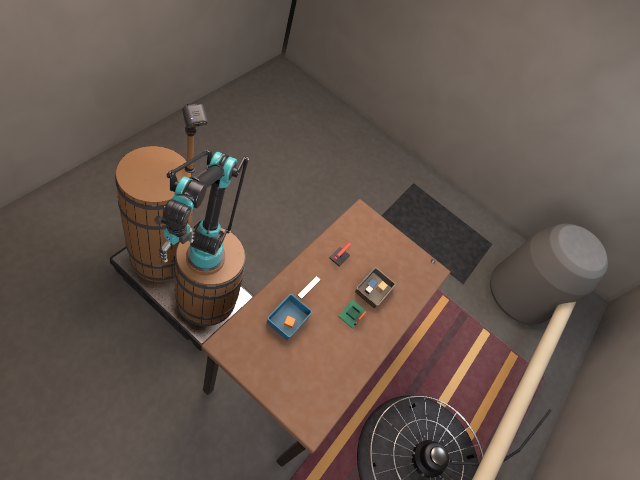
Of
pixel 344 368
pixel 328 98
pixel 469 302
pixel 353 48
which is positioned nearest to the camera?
pixel 344 368

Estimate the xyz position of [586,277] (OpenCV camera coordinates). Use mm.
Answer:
(1764, 248, 3156)

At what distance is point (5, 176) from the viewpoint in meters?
3.028

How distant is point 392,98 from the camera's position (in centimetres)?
419.1

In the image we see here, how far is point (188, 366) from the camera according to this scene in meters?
2.929

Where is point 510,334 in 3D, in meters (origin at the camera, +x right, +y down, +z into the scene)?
(1.447, 0.718, 3.622)

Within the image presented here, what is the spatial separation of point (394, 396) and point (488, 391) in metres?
0.701

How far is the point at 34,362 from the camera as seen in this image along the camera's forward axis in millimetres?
2734

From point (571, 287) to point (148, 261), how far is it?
2734 mm

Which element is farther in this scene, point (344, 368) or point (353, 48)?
point (353, 48)

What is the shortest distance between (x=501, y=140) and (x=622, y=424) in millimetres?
2145

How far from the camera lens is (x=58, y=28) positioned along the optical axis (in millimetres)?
2639

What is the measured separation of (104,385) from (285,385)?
1.231 metres

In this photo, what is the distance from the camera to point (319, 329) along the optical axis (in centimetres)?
239.5

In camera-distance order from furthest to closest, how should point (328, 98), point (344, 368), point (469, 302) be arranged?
point (328, 98) > point (469, 302) > point (344, 368)

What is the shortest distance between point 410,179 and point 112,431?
2.981 metres

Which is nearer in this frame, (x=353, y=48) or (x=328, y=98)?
(x=353, y=48)

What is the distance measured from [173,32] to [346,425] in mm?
2896

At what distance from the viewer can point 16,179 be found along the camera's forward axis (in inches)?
122.67

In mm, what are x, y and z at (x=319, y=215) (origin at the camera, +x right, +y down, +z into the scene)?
(-4, -194, 3778)

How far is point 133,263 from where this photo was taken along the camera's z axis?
9.515 feet

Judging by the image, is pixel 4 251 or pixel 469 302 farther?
pixel 469 302

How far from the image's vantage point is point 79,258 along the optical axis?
10.240 feet
